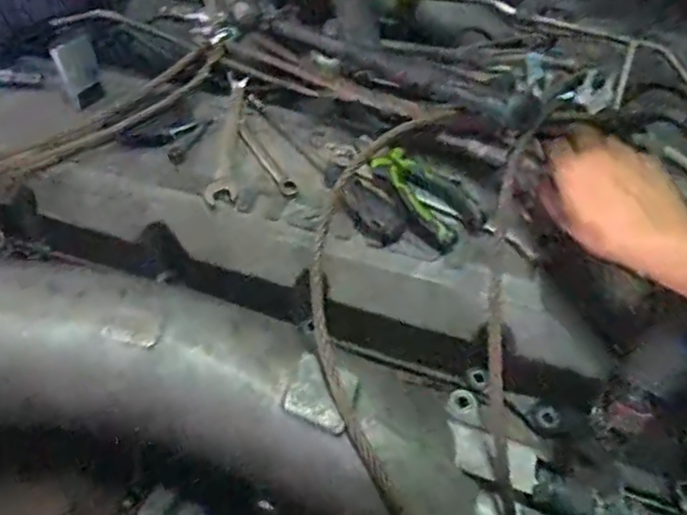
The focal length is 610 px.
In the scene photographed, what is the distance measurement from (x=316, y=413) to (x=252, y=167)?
0.274m

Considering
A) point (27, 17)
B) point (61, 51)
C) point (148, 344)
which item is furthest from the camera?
point (27, 17)

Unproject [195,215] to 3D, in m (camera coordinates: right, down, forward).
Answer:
(-0.150, -0.043, 0.593)

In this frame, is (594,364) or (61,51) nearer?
(594,364)

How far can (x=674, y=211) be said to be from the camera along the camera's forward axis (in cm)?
46.9

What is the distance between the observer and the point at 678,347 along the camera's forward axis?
1.923ft

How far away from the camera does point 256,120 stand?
0.660 meters

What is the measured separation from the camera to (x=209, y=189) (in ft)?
1.967

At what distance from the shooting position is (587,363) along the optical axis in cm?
54.6

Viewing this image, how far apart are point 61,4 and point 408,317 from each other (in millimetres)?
590

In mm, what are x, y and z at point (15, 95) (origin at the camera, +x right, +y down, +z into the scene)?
(-390, -192, 671)

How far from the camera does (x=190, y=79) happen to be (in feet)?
2.294

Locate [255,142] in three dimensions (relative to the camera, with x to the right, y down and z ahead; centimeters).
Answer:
(-9.6, -12.4, 64.0)

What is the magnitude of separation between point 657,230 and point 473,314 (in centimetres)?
16.2

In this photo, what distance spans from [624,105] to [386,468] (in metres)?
0.544

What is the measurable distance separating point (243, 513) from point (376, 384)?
0.580 ft

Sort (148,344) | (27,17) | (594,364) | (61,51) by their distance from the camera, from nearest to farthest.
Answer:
(148,344) < (594,364) < (61,51) < (27,17)

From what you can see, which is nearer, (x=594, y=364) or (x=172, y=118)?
(x=594, y=364)

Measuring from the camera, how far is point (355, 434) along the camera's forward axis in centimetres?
46.4

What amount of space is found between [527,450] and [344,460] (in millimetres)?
157

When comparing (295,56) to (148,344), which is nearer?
(148,344)

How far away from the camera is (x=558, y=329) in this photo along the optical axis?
1.793 ft

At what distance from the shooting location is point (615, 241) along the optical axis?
47.6 centimetres
